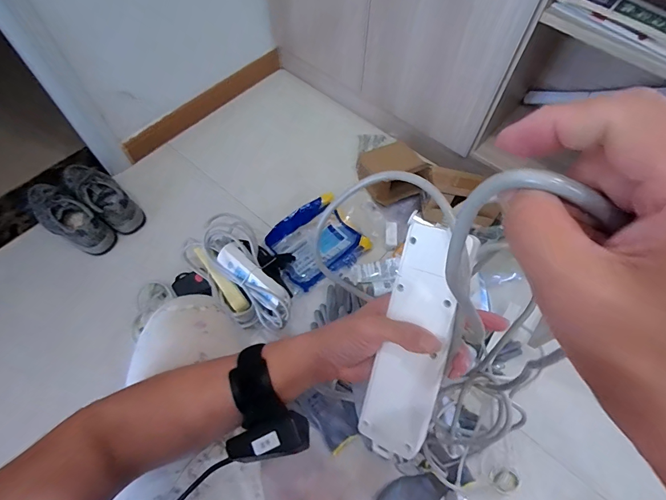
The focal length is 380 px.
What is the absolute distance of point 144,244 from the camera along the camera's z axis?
1103 millimetres

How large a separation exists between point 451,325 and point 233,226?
2.193 feet

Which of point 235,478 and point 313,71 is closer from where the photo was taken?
point 235,478

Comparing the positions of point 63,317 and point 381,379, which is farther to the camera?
point 63,317

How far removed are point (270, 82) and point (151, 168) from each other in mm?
499

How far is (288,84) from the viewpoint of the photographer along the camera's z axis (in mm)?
1303

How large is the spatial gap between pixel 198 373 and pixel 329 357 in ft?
0.40

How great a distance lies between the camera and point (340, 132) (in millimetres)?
1303

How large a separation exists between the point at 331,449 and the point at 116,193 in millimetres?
874

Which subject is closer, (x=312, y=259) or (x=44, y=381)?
(x=312, y=259)

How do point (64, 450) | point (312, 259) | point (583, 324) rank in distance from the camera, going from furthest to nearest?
point (312, 259), point (64, 450), point (583, 324)

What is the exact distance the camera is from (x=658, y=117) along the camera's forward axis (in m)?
0.10

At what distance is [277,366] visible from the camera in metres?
0.34

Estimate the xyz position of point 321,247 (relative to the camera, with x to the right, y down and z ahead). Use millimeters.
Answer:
(-32, -7, 1042)

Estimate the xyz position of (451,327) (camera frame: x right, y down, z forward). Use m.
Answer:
(0.094, 0.061, 0.299)

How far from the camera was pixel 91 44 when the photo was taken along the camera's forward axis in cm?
94.4

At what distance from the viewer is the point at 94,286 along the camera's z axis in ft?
3.54

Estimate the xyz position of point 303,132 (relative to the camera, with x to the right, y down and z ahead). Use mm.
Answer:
(-99, -399, 1278)

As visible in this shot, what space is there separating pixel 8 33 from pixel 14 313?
2.258 ft

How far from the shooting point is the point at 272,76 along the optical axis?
1.33 metres

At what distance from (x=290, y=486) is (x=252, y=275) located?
428 mm

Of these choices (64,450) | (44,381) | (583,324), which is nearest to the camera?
(583,324)

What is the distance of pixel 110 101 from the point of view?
3.461 feet
